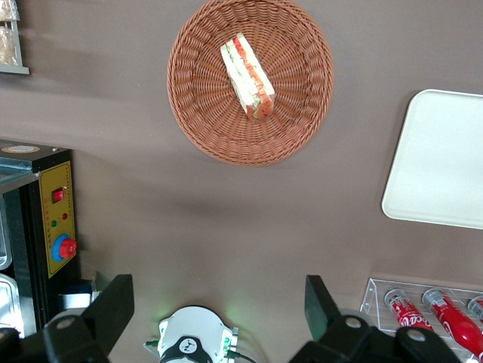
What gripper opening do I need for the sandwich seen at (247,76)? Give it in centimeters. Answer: My estimate is 5.5 centimeters.
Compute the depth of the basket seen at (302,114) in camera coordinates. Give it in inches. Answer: Approximately 22.0 inches.
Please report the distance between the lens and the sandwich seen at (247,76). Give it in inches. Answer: Its depth is about 18.1 inches.
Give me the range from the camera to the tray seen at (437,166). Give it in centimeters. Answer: Estimated at 59.2 centimeters.
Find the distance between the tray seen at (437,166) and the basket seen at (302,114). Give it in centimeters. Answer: Around 30.1 centimeters, point to point.
